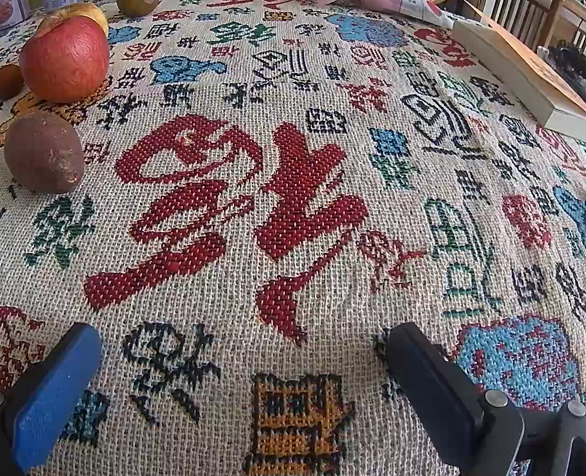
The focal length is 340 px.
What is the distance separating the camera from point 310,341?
4.48 inches

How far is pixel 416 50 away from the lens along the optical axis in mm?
281

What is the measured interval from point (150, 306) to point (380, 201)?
0.111 meters

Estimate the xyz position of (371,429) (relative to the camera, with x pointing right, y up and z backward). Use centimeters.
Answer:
(2.8, -6.3, -9.7)

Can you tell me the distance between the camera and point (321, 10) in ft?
1.087

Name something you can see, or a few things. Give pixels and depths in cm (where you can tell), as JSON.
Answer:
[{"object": "book", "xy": [529, 76]}, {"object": "apple", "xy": [66, 60], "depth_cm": 15.2}]

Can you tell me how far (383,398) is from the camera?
4.10 inches

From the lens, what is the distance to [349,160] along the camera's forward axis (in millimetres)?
171

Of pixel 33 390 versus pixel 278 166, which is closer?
pixel 33 390

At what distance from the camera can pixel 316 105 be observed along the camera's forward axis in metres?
0.198

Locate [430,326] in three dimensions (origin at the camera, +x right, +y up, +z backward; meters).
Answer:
(0.055, -0.034, -0.122)

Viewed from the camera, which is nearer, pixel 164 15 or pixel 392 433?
pixel 392 433

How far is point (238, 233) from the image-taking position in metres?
0.137

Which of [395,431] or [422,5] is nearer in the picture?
[395,431]

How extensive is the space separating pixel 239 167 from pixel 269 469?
5.10 inches

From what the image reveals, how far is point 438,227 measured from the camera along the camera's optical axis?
0.152 m

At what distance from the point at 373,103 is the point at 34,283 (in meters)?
0.211

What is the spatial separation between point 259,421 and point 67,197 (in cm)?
13.3
